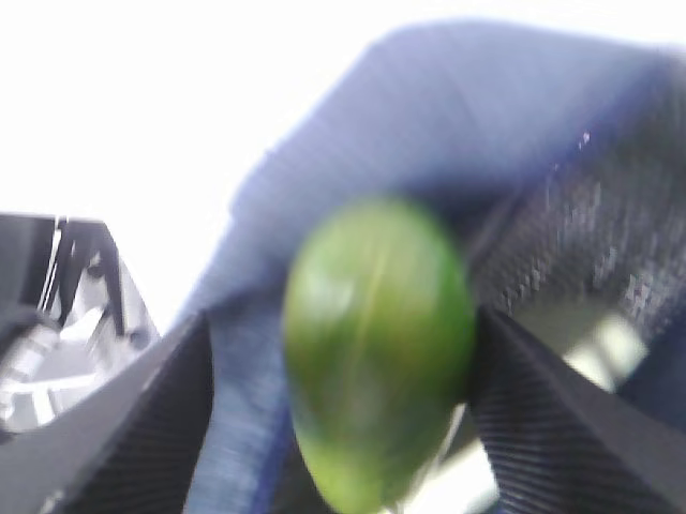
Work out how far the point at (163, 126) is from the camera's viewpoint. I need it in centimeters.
I'd estimate 50.4 cm.
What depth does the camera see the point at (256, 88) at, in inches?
The depth is 16.3 in.
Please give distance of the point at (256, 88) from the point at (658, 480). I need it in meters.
Best guess: 0.395 m.
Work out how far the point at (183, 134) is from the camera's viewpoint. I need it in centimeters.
The depth is 48.0 cm.
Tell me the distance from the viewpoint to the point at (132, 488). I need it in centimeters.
7.8 cm, roughly.
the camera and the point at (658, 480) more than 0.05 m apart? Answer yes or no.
yes
